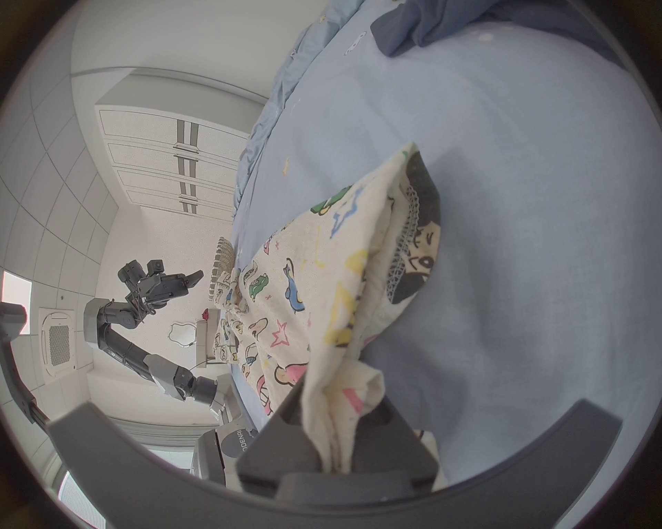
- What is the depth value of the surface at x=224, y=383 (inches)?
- 16.5 inches
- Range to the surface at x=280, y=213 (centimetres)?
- 23.4 centimetres
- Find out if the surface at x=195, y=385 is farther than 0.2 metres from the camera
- yes
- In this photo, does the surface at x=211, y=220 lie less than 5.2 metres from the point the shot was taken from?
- yes
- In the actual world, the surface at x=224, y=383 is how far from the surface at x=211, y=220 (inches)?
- 100.3 inches
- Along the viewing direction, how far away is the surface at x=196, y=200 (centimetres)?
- 178.6 centimetres
